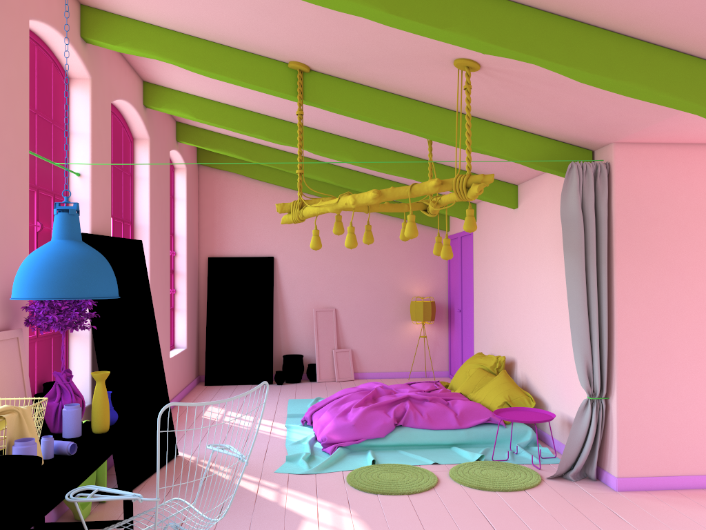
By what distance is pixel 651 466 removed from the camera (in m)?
5.16

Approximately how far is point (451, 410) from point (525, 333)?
133 centimetres

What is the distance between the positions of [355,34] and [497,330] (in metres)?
5.07

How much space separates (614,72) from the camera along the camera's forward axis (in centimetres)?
341

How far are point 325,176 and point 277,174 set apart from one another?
1.93m

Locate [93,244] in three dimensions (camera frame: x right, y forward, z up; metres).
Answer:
(-2.27, 5.34, 0.24)

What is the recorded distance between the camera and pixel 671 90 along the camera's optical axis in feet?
11.3

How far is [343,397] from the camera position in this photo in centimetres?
744

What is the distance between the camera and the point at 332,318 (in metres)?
10.9

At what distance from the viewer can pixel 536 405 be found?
22.7 feet

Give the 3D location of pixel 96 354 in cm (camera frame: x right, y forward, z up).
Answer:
(-215, 513, -69)

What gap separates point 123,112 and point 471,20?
4.85 m

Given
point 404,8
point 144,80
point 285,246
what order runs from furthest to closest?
point 285,246 → point 144,80 → point 404,8

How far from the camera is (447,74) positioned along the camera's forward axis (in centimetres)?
463

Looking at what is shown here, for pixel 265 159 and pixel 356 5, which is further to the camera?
pixel 265 159

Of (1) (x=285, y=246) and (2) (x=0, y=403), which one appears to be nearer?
(2) (x=0, y=403)

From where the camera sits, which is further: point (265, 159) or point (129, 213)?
point (265, 159)

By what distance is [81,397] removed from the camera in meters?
4.00

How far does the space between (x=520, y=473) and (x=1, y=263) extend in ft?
14.7

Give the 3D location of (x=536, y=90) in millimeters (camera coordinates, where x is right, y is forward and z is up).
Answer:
(1351, 4511, 1337)

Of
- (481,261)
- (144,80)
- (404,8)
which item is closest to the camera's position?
(404,8)

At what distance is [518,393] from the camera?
6797 mm

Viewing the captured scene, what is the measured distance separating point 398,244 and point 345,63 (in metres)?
6.33
